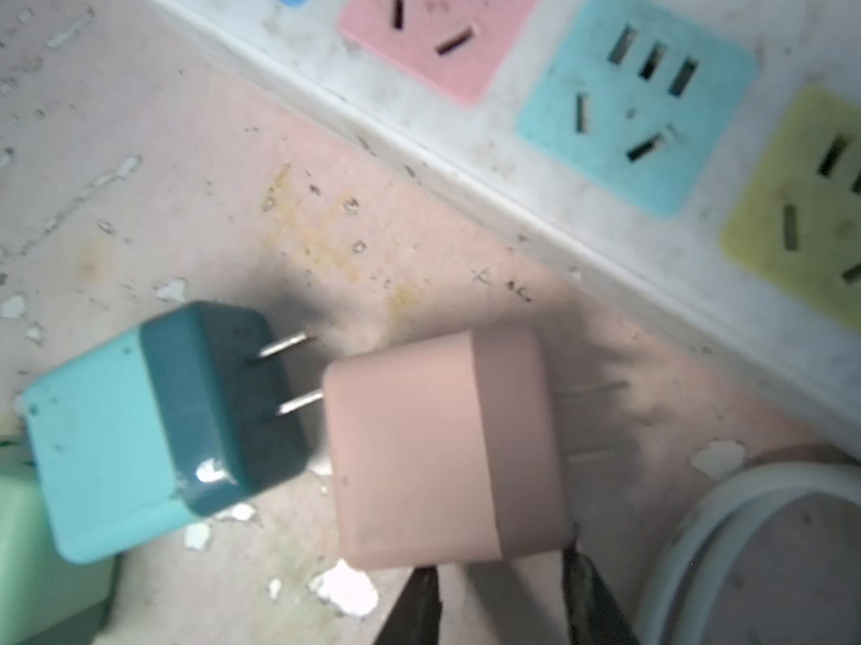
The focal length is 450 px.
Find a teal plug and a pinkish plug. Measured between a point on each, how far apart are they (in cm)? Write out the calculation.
Teal plug: at (150, 426), depth ≈ 9.1 cm
Pinkish plug: at (443, 448), depth ≈ 8.6 cm
Offset in the image plane ≈ 6.0 cm
Depth offset = 9.1 - 8.6 = 0.5 cm
Straight-line distance = √(offset in the image plane² + depth offset²) = √(6.0² + 0.5²) = 6.0 cm
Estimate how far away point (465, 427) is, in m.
0.09
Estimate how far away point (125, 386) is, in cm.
9.2
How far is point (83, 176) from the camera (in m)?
0.13
